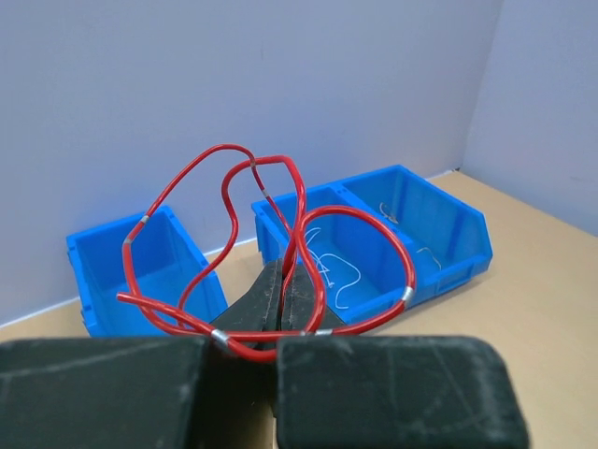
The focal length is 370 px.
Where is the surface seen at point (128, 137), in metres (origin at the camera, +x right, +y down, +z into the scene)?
(-0.242, -0.128, 0.508)

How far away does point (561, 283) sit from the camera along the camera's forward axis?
1.914 ft

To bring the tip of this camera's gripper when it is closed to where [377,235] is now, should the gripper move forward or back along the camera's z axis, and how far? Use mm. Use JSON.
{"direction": "forward", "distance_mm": 391}

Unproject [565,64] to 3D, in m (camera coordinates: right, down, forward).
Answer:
(0.489, -0.306, 0.670)

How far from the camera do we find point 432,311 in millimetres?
542

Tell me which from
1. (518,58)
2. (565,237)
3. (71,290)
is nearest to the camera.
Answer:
(71,290)

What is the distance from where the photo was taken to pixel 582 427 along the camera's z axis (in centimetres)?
40.4

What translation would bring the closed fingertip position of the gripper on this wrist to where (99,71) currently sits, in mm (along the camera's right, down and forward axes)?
(-247, -214, 303)

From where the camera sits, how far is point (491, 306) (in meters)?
0.549

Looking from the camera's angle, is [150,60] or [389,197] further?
[389,197]

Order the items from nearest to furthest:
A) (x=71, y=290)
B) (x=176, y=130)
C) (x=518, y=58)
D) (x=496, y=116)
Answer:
(x=176, y=130) < (x=71, y=290) < (x=518, y=58) < (x=496, y=116)

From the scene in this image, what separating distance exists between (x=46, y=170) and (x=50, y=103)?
89 mm

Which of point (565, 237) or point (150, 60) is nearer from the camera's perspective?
point (150, 60)

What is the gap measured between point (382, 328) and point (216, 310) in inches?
9.18

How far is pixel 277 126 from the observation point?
2.028ft

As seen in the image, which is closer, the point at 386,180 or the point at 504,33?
the point at 386,180

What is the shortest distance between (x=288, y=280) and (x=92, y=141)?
478mm

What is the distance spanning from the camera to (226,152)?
1.948 ft

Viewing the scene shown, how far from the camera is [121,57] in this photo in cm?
45.7

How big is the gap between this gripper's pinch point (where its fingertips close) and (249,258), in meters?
0.512

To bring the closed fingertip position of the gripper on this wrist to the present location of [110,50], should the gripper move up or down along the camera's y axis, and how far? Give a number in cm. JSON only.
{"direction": "up", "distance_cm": 23.8}

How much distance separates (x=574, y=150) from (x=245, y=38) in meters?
0.645

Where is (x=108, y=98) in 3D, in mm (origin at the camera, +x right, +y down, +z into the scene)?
(-251, -171, 472)

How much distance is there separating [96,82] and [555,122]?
80.2 cm

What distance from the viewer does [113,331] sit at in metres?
0.508

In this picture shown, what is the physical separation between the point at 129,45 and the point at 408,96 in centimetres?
51.3

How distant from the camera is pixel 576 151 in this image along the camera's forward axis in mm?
698
